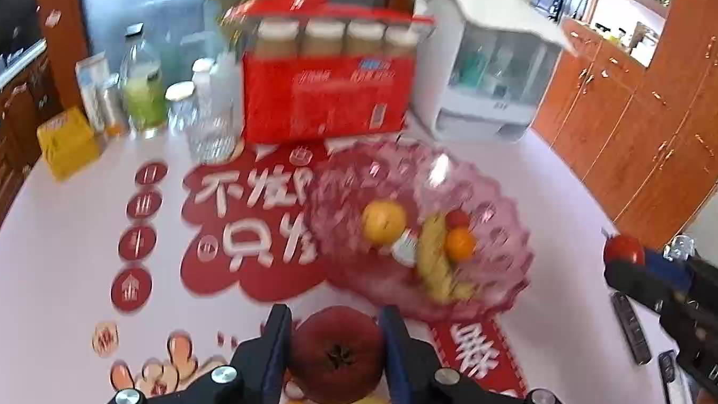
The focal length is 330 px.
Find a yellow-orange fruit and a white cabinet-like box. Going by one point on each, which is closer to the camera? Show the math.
Yellow-orange fruit: pixel (384, 221), depth ≈ 36.0 cm
White cabinet-like box: pixel (486, 70), depth ≈ 47.8 cm
Comparison: 36.0 < 47.8
Closer to the camera: yellow-orange fruit
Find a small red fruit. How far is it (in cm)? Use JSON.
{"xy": [458, 219], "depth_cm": 38.9}
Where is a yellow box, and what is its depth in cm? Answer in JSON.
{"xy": [67, 141], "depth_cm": 41.6}
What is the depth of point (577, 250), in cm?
44.1
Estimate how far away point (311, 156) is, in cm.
50.3
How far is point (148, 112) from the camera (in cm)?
47.1
